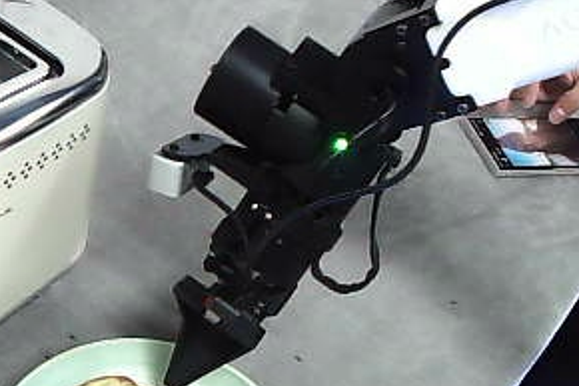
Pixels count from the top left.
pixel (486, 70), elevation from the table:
26.1 cm.
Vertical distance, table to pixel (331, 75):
23.2 cm.
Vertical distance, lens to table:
50.1 cm.
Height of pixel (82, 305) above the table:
0.0 cm.
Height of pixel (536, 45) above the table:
28.2 cm.
